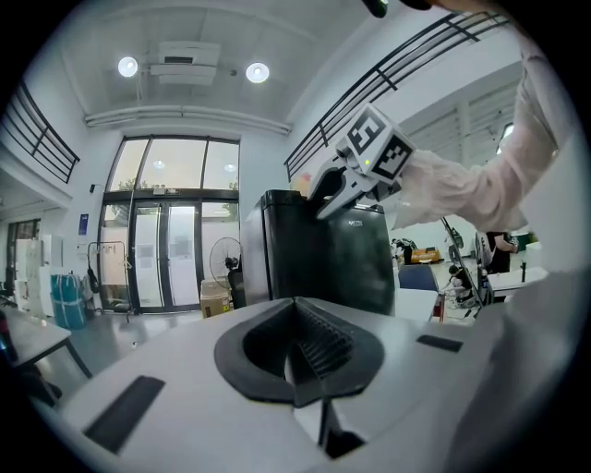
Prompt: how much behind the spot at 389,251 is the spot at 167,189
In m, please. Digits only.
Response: 2.12

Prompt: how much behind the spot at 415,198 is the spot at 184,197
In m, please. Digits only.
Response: 2.56

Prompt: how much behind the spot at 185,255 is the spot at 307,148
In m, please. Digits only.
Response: 0.53

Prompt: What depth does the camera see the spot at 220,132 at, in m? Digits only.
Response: 3.23

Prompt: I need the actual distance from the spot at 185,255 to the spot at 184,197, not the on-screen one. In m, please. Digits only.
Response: 1.35

